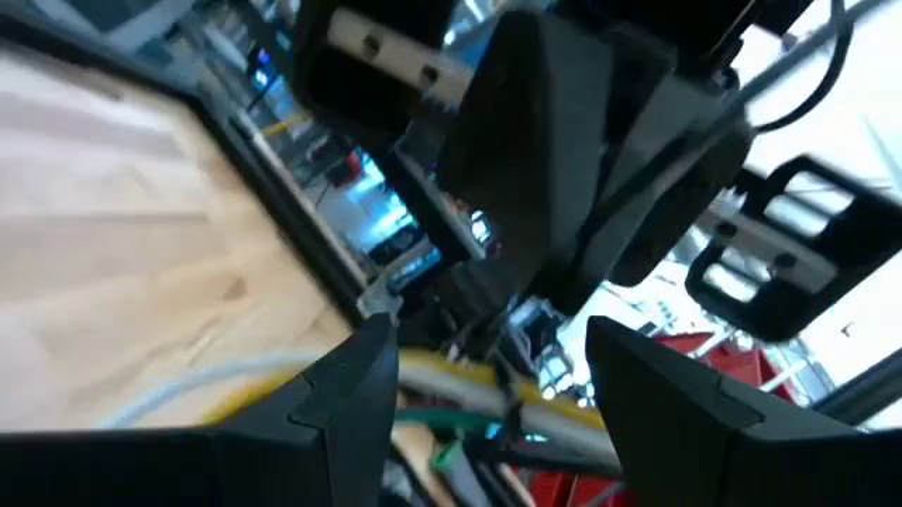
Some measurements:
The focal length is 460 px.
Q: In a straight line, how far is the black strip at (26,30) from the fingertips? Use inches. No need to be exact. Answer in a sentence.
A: The gap between the jaw tips and the black strip at (26,30) is about 16 in.
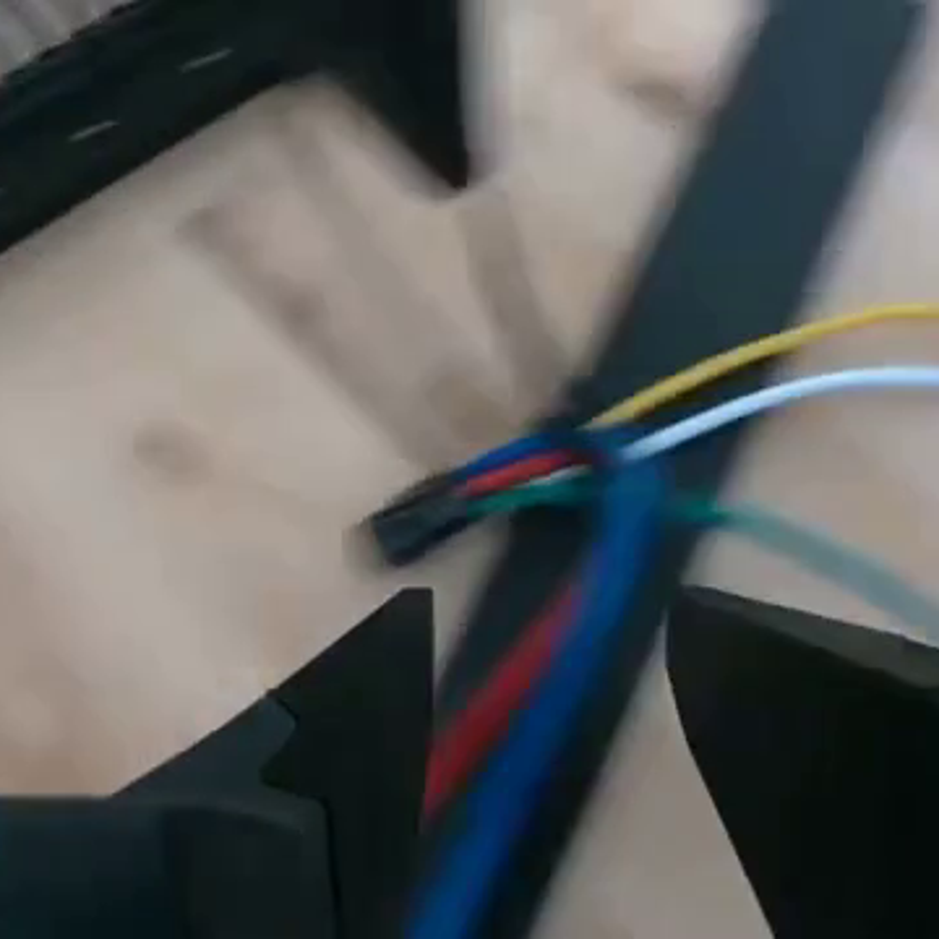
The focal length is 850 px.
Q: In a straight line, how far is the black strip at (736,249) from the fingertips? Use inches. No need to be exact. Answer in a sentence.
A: The gap between the jaw tips and the black strip at (736,249) is about 7 in.
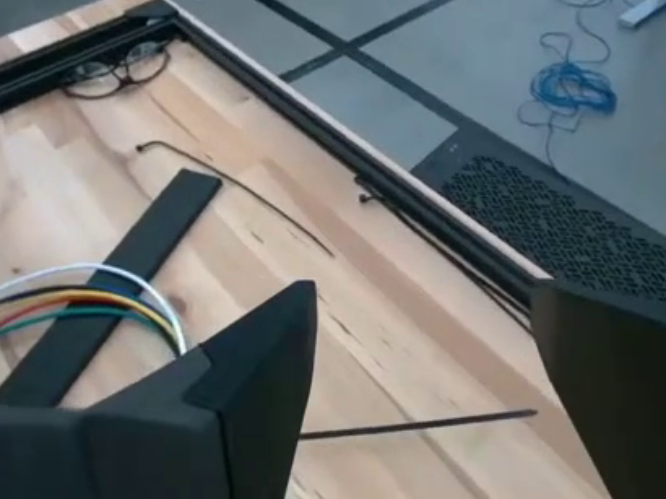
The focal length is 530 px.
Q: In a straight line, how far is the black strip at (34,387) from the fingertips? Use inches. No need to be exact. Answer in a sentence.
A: The gap between the jaw tips and the black strip at (34,387) is about 17 in.
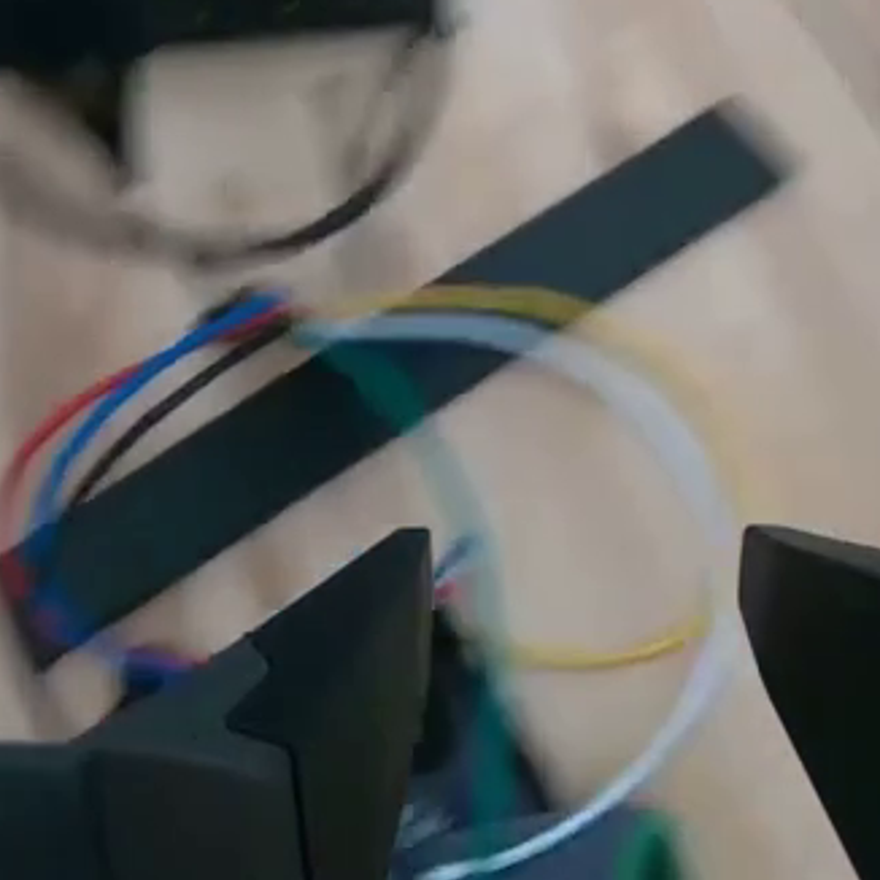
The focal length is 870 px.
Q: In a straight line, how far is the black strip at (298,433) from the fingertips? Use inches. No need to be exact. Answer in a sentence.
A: The gap between the jaw tips and the black strip at (298,433) is about 11 in.
